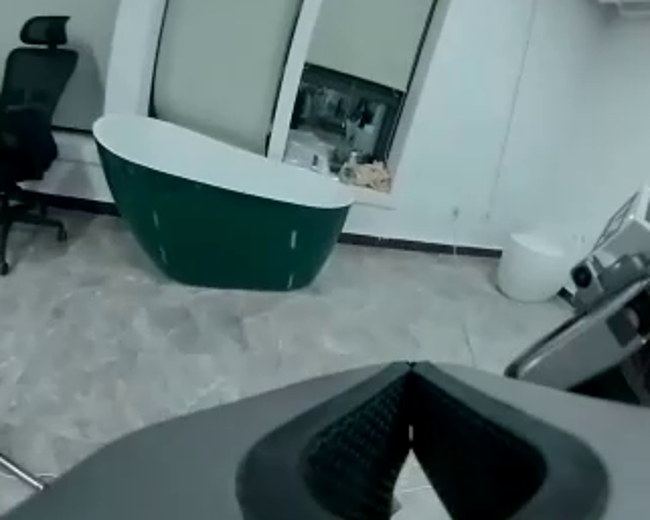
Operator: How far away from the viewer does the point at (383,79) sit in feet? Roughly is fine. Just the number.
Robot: 6
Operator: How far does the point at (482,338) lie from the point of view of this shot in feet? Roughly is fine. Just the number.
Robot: 5
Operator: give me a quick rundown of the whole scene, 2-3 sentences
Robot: A room with pale walls and a grey, stone-look floor, with a green tub that's white inside standing by the window and a black office chair to its left. A white bin-like container sits near the right wall, beside some grey and metallic equipment. A grey padded surface with a dark opening fills the bottom of the frame.
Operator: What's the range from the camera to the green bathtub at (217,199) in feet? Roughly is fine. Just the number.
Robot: 4
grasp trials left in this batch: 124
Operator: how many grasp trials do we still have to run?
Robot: 124 trials
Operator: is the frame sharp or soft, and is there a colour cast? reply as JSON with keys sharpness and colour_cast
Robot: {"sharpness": "soft", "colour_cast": "cool blue-green"}
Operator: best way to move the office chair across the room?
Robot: roll it on its casters
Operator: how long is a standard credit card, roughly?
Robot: about 85.6 mm
